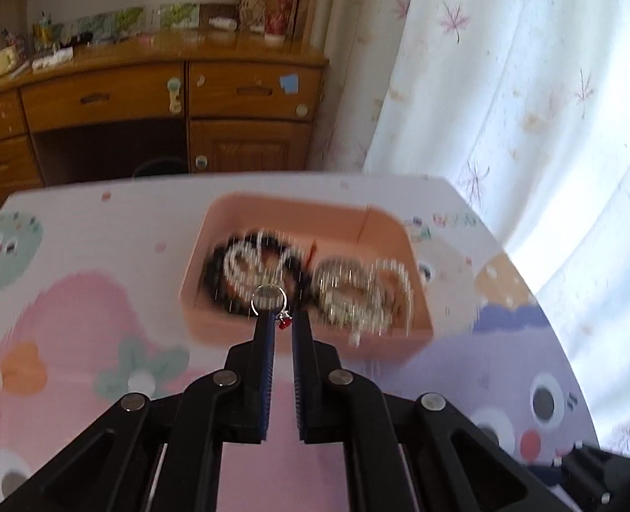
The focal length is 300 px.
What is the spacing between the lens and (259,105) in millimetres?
690

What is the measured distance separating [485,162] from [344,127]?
348 mm

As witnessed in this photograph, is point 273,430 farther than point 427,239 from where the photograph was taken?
No

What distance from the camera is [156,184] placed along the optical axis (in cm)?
31.5

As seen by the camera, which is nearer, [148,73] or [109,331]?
[109,331]

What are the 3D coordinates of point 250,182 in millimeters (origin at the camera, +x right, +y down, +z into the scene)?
(-77, -87, 348)

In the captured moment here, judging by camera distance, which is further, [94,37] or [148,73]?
[94,37]

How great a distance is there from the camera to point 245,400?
0.07 metres

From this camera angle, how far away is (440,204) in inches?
16.01

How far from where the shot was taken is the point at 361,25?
0.49m

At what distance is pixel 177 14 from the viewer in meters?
0.80

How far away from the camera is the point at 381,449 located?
1.91 inches

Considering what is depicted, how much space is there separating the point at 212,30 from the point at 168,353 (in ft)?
3.55

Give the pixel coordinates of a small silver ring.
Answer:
(269, 298)

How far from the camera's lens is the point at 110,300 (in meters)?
0.21

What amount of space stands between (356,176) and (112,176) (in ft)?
3.55

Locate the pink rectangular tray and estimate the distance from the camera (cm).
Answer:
[243, 325], 18.3 cm

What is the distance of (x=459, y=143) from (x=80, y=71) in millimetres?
848

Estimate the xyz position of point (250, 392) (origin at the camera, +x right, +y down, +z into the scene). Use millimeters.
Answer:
(-15, 33, 67)
